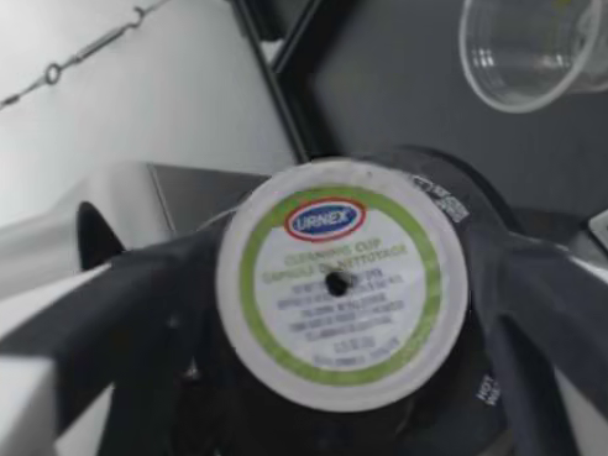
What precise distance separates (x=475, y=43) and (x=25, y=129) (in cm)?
35.7

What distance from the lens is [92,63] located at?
26.33 inches

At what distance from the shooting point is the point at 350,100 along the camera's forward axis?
0.619m

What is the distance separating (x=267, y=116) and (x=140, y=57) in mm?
124

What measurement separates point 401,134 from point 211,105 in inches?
8.52

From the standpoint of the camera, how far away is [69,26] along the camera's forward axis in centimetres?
67.7

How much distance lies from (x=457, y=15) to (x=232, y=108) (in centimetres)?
27.0

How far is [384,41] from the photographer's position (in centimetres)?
58.1

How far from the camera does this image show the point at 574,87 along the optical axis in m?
0.392

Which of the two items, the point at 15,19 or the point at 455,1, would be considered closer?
the point at 455,1

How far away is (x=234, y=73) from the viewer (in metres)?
0.745

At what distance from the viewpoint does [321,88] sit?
653 millimetres

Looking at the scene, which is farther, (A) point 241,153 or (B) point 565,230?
(A) point 241,153

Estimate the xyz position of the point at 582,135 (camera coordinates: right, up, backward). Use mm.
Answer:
(155, 52, -433)

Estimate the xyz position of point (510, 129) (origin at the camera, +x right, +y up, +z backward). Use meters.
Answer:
(0.127, 0.061, -0.478)

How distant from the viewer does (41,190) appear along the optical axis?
590 mm

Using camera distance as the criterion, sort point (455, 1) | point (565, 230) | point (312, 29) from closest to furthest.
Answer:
point (565, 230) → point (455, 1) → point (312, 29)

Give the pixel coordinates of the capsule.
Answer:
(341, 282)
